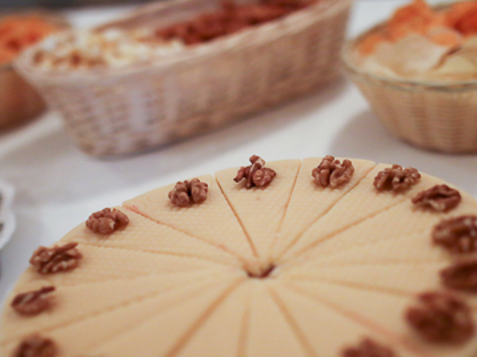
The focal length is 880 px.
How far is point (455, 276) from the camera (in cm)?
43.6
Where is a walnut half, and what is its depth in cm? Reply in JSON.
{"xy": [441, 317], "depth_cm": 41.0}
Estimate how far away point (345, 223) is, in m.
0.501
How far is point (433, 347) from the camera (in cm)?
40.9
